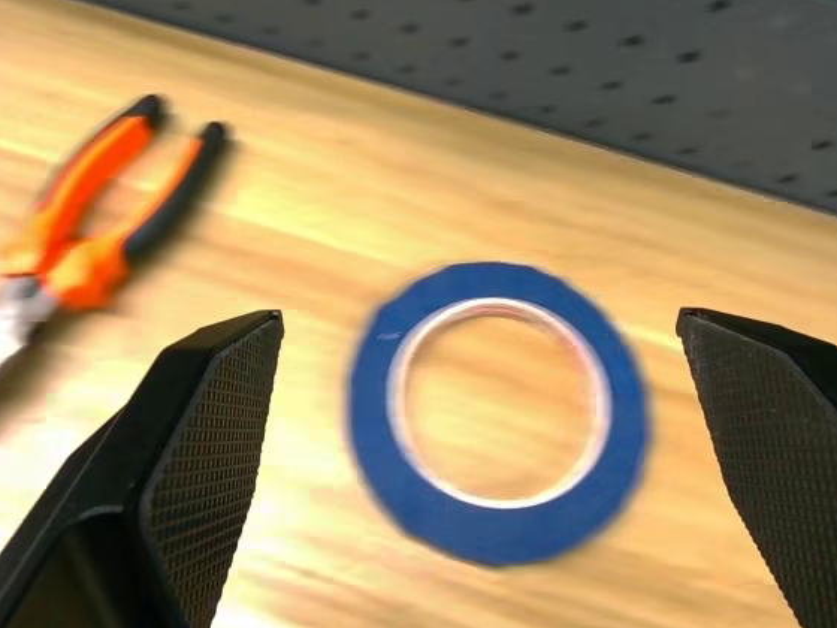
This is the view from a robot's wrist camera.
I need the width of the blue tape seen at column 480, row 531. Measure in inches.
about 4.4 in

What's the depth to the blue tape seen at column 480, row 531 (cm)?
about 19.5 cm

